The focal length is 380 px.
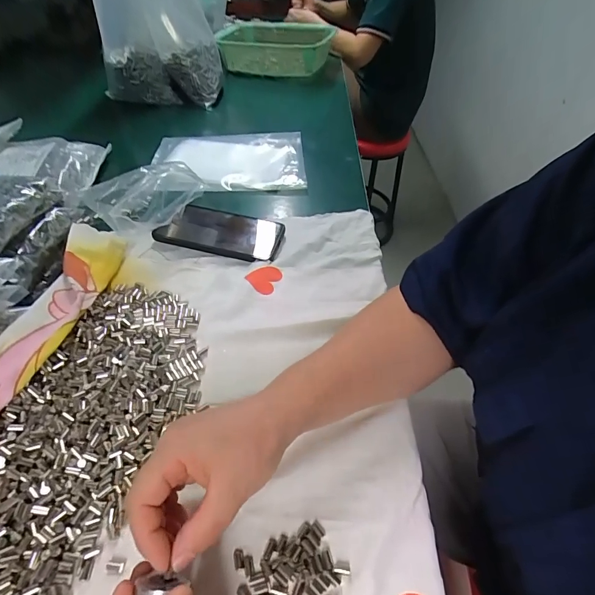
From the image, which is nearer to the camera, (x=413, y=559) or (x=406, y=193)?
(x=413, y=559)

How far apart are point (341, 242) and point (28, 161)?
459 mm

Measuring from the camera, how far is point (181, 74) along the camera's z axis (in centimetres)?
79.2

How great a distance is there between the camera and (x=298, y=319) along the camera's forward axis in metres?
0.414

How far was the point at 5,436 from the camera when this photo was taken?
0.297m

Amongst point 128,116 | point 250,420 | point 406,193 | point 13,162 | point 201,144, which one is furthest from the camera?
point 406,193

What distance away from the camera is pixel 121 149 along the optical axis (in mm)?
903

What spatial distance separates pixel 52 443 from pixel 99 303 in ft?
0.515

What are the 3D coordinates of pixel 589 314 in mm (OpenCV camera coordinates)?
(149, 9, 194)

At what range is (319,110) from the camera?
100.3 centimetres

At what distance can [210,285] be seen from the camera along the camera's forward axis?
0.452 m

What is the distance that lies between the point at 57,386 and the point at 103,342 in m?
0.057

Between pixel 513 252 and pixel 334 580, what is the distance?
24.8 cm

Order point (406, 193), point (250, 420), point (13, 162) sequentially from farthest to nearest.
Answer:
point (406, 193), point (13, 162), point (250, 420)

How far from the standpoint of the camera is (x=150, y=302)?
0.425m

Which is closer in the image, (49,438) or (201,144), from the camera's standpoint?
(49,438)

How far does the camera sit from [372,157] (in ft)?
4.599

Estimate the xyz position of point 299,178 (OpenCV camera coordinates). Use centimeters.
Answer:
(0.2, -19.0, 60.4)

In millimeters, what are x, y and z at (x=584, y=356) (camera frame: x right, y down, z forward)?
(148, 31, 195)

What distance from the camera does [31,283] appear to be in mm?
398

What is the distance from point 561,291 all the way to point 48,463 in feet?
1.224

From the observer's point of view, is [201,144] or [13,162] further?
[201,144]

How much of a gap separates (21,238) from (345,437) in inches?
15.70
